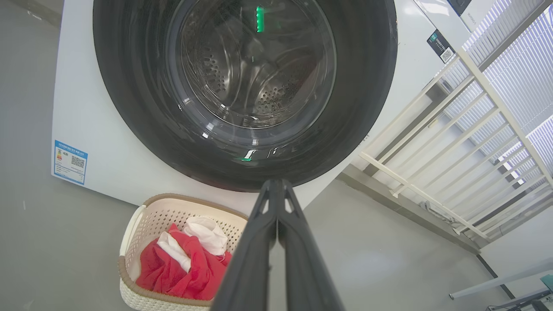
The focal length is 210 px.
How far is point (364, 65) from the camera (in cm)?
36.8
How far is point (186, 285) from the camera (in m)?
0.389
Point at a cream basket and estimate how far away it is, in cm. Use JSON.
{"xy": [167, 208], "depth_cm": 48.5}
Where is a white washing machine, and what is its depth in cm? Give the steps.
Location: (227, 94)
Edges: (53, 107), (403, 107)
Apparent size = 403 − 53 = 350 px
Real size ≈ 69.6 cm
Depth = focal length × real size / apparent size = 210 × 69.6 / 350 = 41.8 cm
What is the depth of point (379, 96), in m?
0.377
